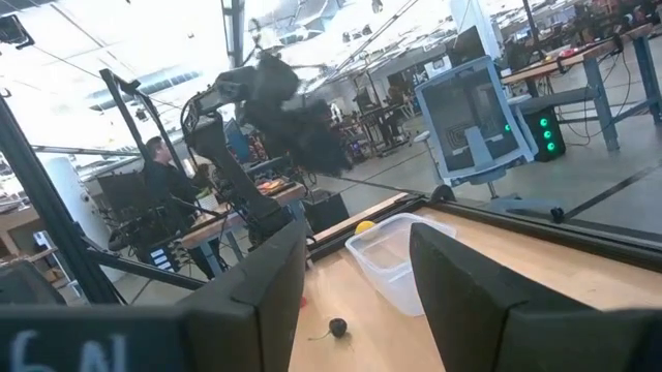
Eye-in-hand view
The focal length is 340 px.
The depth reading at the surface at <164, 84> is 15.6 feet.
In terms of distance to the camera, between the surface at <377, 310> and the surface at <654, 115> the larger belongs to the surface at <654, 115>.
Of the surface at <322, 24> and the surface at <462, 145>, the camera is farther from the surface at <322, 24>.
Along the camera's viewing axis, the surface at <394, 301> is 1.5 feet out.
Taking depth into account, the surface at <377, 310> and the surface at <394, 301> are 0.2 feet apart.
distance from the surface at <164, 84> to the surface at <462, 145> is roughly 14.0 feet
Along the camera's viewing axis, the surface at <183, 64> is 15.6 feet out.
